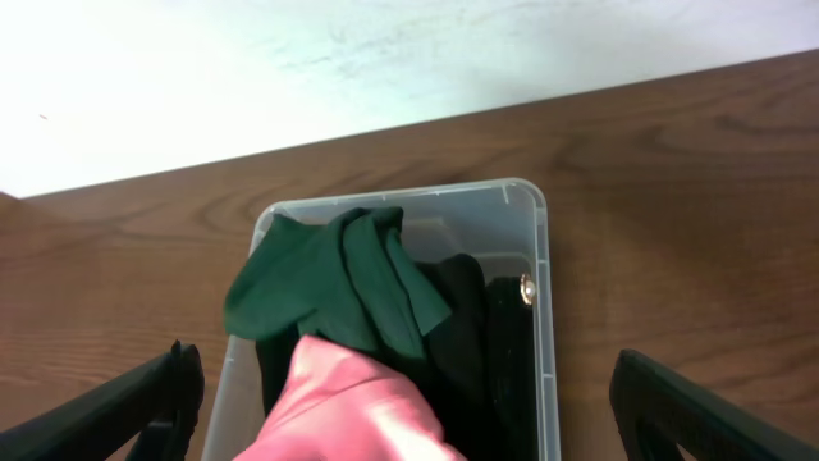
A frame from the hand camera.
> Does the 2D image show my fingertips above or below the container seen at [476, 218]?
below
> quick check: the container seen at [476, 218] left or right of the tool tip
right
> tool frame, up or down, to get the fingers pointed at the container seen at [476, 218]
down
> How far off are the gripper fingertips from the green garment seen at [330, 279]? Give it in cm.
23.5 centimeters
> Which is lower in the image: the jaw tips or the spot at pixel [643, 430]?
the spot at pixel [643, 430]
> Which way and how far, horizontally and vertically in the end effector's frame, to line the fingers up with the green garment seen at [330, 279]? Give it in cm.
left: 6.0 centimeters, down: 9.9 centimeters
